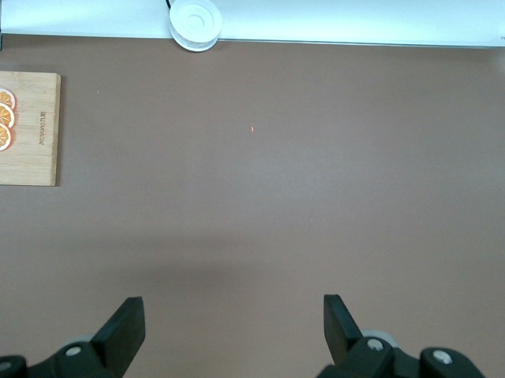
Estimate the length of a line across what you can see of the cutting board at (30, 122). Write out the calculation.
Physical size ≈ 23.3 cm
Opposite edges: (30, 72), (30, 184)
Size in the image = 184 − 72 = 112 px
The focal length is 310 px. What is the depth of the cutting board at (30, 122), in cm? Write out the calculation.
Distance = focal length × physical size / size in the image = 310 × 23.3 / 112 = 64.5 cm
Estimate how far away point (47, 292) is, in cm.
63.8
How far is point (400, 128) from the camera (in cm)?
65.4
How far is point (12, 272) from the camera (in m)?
0.64
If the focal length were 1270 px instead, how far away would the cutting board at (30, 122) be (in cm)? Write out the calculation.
Distance = focal length × physical size / size in the image = 1270 × 23.3 / 112 = 264.2 cm
